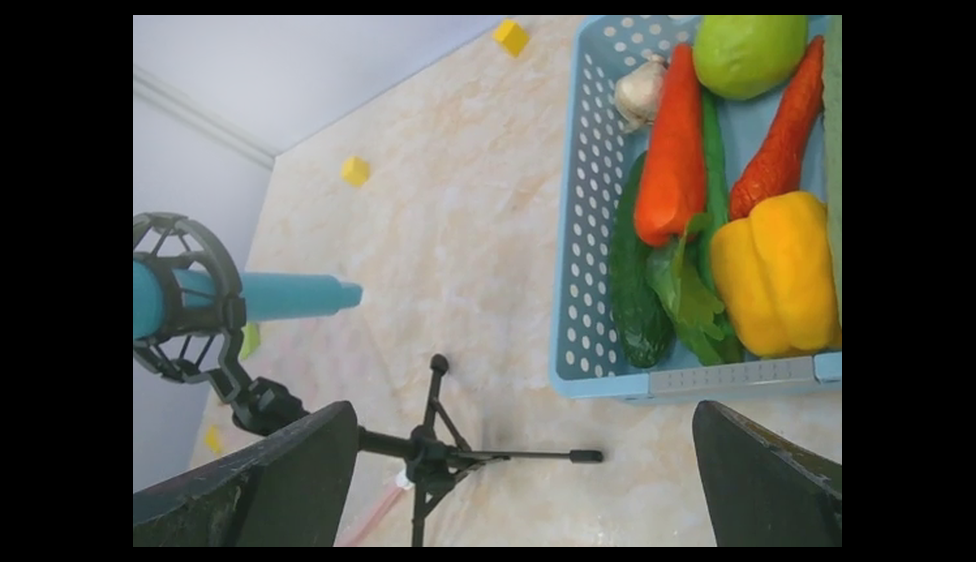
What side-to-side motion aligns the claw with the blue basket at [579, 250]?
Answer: Best guess: 3.0 centimeters right.
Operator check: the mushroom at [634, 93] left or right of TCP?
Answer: Right, no doubt.
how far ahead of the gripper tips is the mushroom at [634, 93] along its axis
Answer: 32.3 centimeters along the approach axis.
